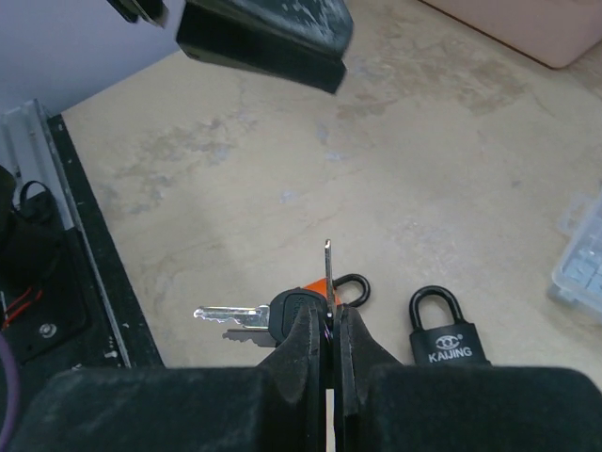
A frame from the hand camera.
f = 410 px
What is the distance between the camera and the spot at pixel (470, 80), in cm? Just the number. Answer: 46.8
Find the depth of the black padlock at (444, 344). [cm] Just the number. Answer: 30.0
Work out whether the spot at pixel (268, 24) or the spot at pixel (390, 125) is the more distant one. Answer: spot at pixel (390, 125)
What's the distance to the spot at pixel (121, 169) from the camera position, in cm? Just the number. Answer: 51.6
